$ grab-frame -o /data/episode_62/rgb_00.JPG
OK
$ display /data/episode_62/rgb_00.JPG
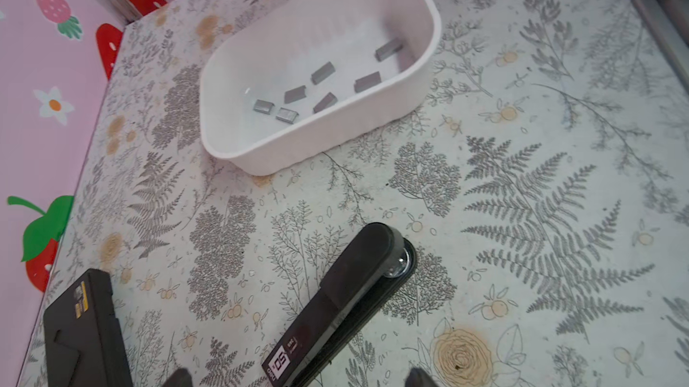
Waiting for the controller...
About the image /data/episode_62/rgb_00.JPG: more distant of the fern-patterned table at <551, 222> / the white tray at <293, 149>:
white tray
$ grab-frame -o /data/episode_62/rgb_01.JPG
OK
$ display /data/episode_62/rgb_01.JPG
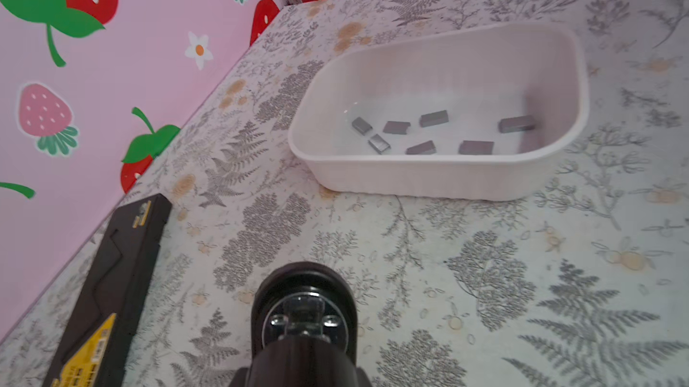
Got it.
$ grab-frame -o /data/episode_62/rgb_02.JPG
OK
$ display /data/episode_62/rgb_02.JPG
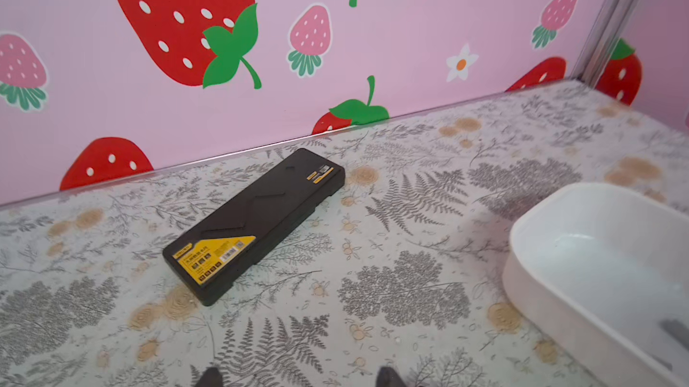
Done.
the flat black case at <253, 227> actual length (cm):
24
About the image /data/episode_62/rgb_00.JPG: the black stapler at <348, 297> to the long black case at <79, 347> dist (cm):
32
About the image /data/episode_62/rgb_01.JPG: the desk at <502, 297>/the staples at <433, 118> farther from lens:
staples
